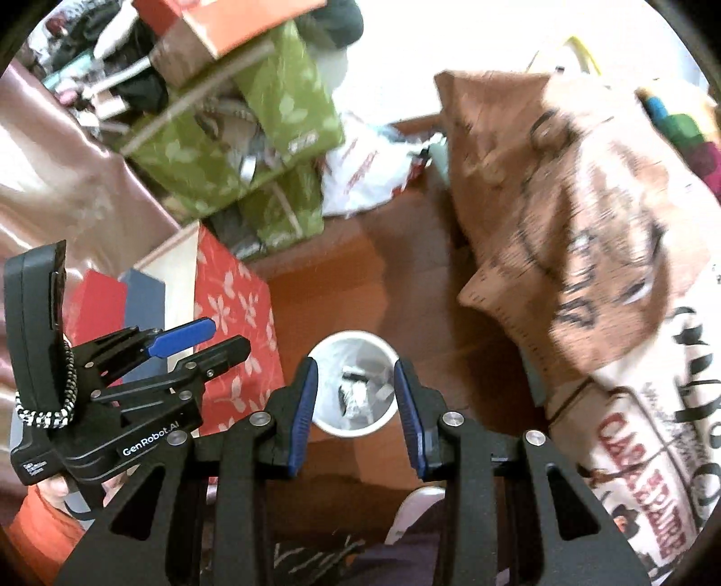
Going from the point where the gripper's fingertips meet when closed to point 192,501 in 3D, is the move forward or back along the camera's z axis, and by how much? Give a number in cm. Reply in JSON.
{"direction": "back", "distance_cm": 7.9}

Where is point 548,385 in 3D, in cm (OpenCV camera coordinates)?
(23.2, 10.2, 25.4)

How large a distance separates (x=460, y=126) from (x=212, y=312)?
535 mm

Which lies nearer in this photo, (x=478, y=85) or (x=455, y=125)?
(x=478, y=85)

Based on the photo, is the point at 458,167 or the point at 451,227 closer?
the point at 458,167

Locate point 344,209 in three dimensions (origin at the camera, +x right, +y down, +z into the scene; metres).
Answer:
(-0.020, -0.272, 0.822)

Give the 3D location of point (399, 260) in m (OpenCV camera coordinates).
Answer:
(0.130, -0.103, 0.740)

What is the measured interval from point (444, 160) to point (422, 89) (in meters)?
0.406

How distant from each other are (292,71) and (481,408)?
762mm

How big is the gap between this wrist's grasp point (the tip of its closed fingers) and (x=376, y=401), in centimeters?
49.9

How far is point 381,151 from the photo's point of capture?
69.6 centimetres

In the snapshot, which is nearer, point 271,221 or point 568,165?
point 568,165

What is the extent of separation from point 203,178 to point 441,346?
2.114 ft

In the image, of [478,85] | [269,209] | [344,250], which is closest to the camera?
[478,85]

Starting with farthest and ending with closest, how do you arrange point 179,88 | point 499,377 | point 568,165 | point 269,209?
point 269,209 > point 499,377 > point 179,88 > point 568,165

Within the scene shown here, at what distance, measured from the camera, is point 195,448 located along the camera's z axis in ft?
0.214

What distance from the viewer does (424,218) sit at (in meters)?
0.776

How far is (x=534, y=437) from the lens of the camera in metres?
0.062

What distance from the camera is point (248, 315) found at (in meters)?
0.614

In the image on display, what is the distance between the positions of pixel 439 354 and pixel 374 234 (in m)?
0.389

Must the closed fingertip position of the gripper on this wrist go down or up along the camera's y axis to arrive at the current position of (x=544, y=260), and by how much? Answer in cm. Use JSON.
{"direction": "up", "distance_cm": 7.4}

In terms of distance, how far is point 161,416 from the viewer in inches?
3.51

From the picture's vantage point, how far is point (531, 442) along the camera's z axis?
0.060 m

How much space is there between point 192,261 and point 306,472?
21.32 inches

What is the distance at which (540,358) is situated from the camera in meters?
0.263

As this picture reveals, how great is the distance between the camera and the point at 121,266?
55.3 centimetres

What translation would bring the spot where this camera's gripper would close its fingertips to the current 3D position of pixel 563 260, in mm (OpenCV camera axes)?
(199, -72, 75)
